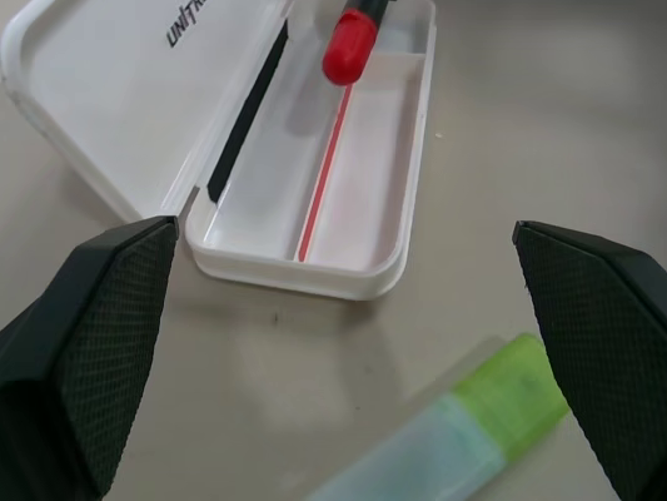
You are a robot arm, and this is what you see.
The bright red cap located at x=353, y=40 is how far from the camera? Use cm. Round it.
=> The bright red cap located at x=353, y=40 sits about 20 centimetres away.
